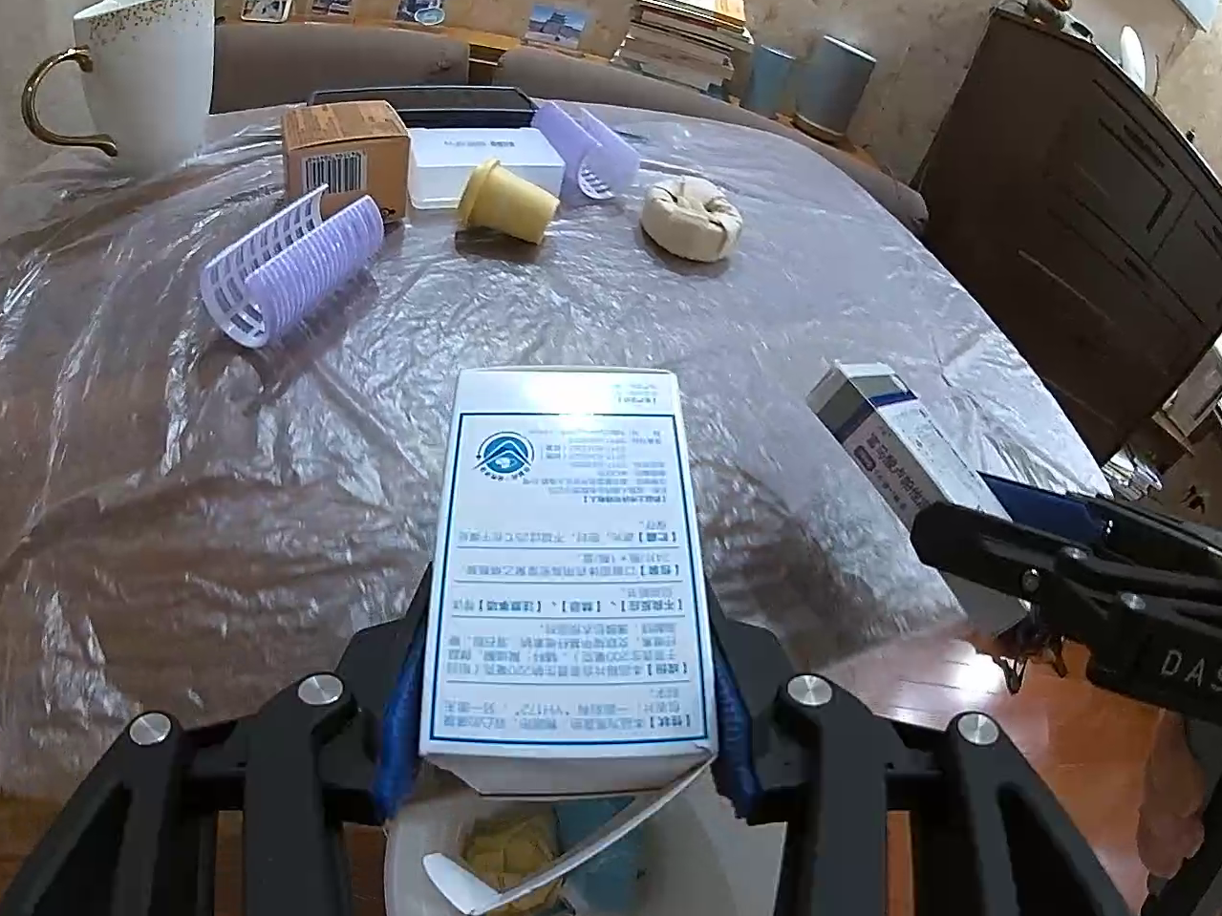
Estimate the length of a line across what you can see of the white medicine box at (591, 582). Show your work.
Physical size: about 4.3 cm
Endpoints: (434, 582), (702, 582)
Size in the image = 702 - 434 = 268 px
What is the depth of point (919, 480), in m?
0.14
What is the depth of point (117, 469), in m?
0.15
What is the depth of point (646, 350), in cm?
23.5
